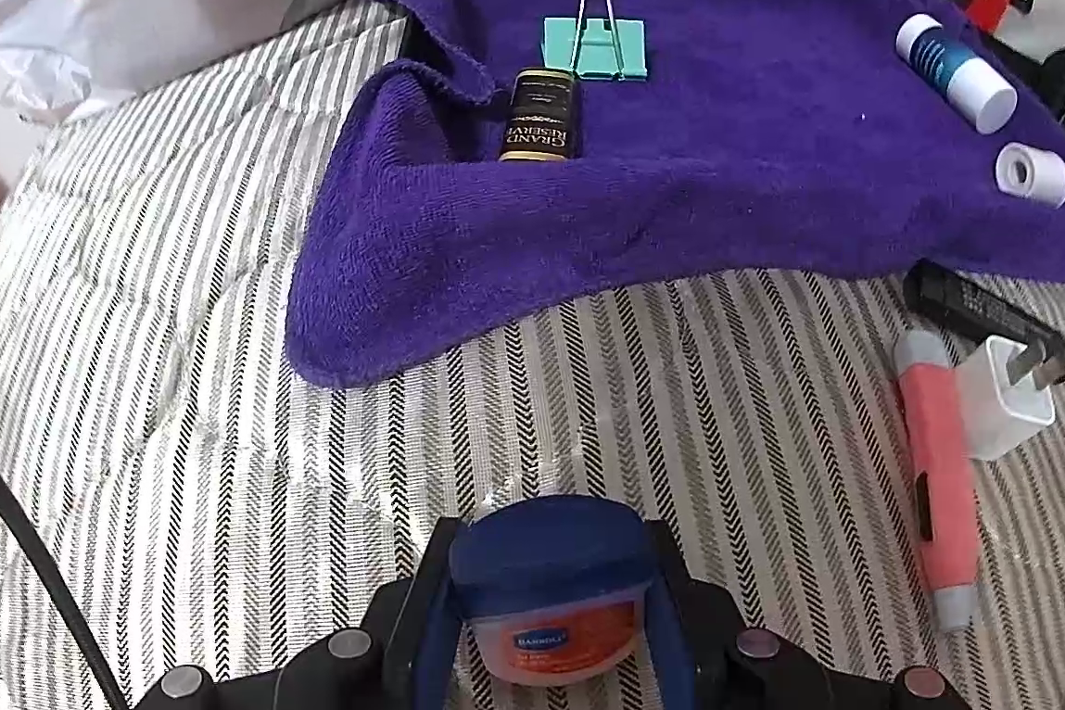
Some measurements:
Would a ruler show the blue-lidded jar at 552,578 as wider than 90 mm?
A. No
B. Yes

A.

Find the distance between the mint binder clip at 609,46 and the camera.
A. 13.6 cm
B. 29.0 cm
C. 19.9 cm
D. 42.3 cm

C.

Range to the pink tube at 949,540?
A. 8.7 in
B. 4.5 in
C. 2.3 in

B.

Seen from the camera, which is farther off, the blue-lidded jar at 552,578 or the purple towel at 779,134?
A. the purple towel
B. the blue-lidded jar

A.

